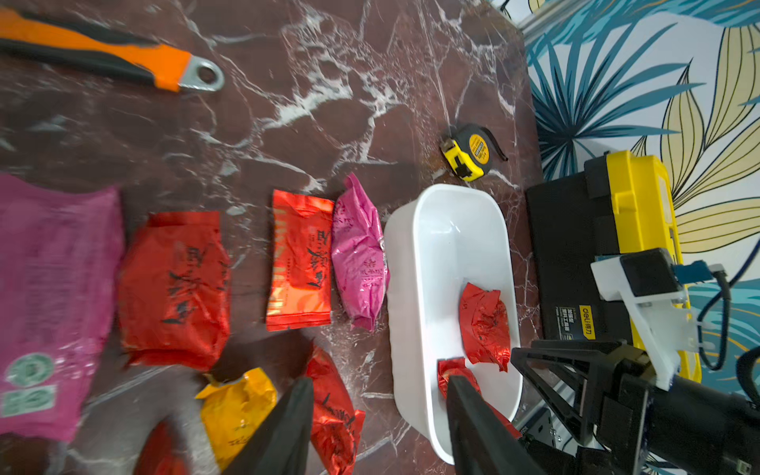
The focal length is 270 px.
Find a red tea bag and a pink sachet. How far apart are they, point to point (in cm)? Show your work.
Red tea bag: at (484, 325), depth ≈ 32.5 cm
Pink sachet: at (360, 264), depth ≈ 22.5 cm
Difference across the image ≈ 16.5 cm
Depth difference = 32.5 - 22.5 = 10.0 cm
Total distance = sqrt(difference across the image^2 + depth difference^2) = sqrt(16.5^2 + 10.0^2) = 19.3 cm
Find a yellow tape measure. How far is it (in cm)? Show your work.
Pixel: (471, 149)
Edges: (458, 129), (485, 173)
Apparent size = sqrt((485 - 458)^2 + (173 - 129)^2) = 52 px
Real size ≈ 6.8 cm
Depth = focal length * real size / apparent size = 270 * 6.8 / 52 = 35.3 cm
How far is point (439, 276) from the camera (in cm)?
34.1
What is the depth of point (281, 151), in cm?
24.0
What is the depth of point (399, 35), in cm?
35.3
